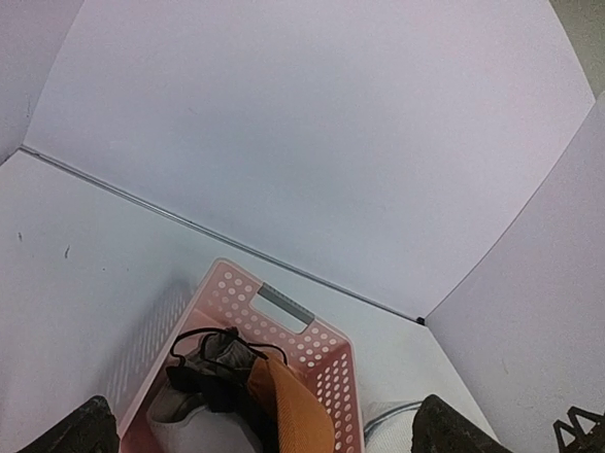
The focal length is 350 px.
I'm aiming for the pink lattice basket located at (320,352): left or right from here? right
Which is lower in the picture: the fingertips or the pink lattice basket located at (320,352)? the fingertips
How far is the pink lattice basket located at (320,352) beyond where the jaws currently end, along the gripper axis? approximately 0.281 m
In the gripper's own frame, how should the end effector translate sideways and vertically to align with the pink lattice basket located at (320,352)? 0.069 m right; 0.238 m down
